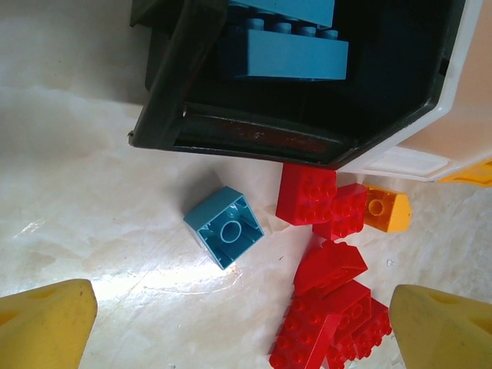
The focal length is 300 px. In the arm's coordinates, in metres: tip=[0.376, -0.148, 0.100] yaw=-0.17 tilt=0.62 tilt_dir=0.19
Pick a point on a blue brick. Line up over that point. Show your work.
Blue brick: pixel (224, 227)
Going straight down, the gripper lands at: (155, 218)
Gap right in the image ≈ 0.033 m
Gap up in the image ≈ -0.007 m
Image right, in the arm's axes = (cos(yaw), sin(yaw)) = (cos(-0.17), sin(-0.17)) = (0.986, -0.169)
Image up, in the arm's axes = (-sin(yaw), cos(yaw)) = (0.169, 0.986)
Move = gap right × image right + gap up × image up = 0.033 × (0.986, -0.169) + (-0.007) × (0.169, 0.986) = (0.031, -0.012) m
Target = tip + move = (0.376, -0.148) + (0.031, -0.012) = (0.407, -0.160) m
Length of the move = √(0.031² + (-0.012)²) = 0.033 m
Already lined up (within 0.02 m)? 0.033 ≥ 0.02, so no
